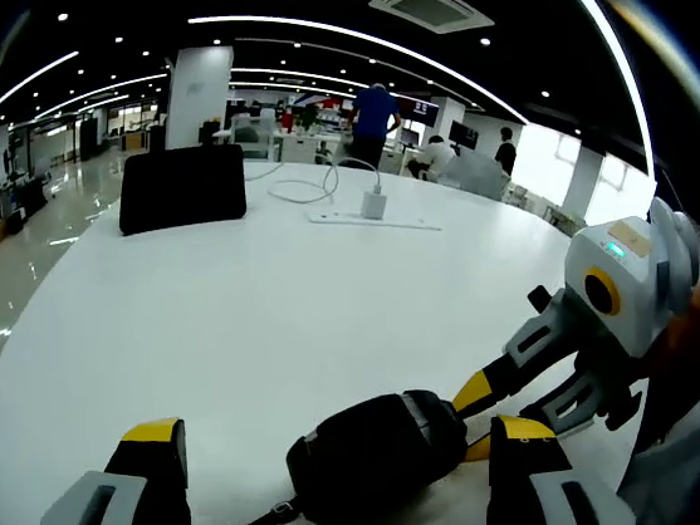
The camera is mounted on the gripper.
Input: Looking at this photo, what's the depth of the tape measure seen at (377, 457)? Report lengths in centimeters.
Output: 7.0
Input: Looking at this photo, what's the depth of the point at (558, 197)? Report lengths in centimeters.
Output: 405.7
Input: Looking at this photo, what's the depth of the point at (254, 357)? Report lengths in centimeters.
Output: 19.4
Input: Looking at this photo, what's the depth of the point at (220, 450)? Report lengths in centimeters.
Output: 12.2
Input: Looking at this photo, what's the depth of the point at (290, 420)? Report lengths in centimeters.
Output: 15.4
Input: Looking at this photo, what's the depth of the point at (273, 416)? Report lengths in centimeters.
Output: 15.3
